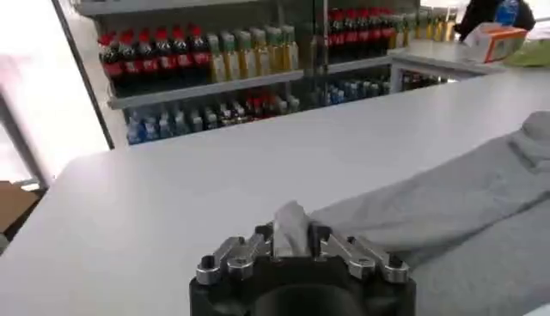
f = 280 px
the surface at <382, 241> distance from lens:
0.3 meters.
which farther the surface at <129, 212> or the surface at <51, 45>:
The surface at <51, 45>.
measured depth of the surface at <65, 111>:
1.7 meters.
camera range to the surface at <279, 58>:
1.4 meters.
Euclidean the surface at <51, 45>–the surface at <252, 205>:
1.8 meters.
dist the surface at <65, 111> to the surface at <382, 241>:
2.0 meters.
